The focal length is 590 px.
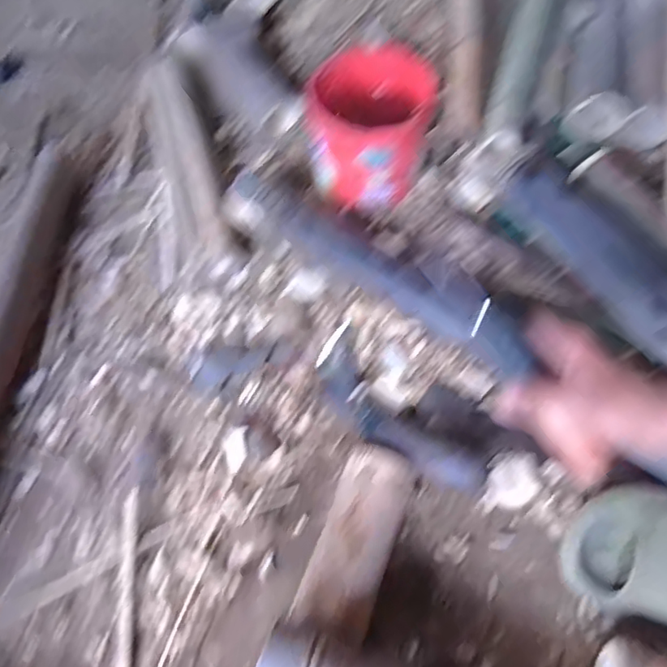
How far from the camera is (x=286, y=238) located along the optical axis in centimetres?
70.6

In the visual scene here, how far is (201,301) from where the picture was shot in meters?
0.71

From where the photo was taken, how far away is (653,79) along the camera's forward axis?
744mm

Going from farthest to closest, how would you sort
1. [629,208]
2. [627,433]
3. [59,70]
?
[59,70] > [629,208] > [627,433]

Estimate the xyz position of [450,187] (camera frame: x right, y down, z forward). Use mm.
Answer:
(142, -177, 717)

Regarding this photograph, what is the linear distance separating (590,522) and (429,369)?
0.21 meters

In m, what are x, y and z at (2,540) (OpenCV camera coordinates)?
(-0.333, 0.207, 0.600)

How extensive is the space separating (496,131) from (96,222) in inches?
21.29

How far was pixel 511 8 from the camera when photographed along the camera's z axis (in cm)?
93.5

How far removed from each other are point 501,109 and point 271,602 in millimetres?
639

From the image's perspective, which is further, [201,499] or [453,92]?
[453,92]

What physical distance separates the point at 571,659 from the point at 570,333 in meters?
0.31

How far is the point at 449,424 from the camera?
60.2 cm

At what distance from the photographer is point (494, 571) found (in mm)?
571

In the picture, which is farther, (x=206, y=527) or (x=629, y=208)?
(x=629, y=208)

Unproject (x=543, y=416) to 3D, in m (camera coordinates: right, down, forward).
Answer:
(0.148, 0.059, 0.425)

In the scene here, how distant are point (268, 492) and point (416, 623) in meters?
0.18

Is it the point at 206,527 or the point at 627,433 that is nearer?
the point at 627,433

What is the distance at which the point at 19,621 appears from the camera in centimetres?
56.5

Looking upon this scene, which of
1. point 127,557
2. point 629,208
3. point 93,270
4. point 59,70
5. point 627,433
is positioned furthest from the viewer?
point 59,70

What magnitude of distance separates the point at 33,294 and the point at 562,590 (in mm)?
668

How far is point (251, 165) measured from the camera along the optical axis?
798 mm

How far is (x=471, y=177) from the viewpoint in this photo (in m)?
0.72
